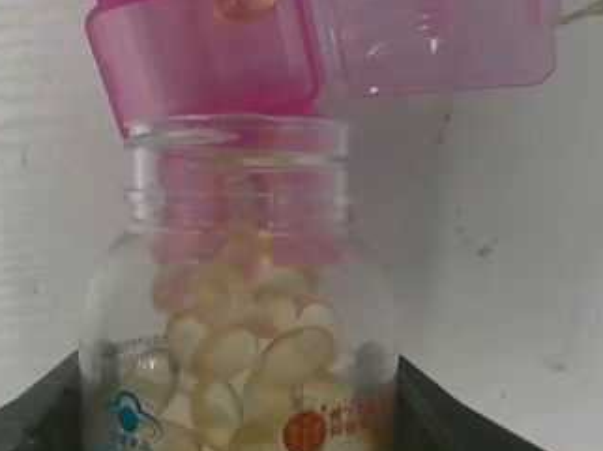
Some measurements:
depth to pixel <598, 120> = 169 millimeters
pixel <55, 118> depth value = 154 millimeters
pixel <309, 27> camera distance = 132 millimeters
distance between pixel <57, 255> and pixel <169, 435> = 85 millimeters
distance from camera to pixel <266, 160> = 103 millimeters
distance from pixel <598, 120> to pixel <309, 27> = 76 millimeters
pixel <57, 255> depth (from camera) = 166 millimeters
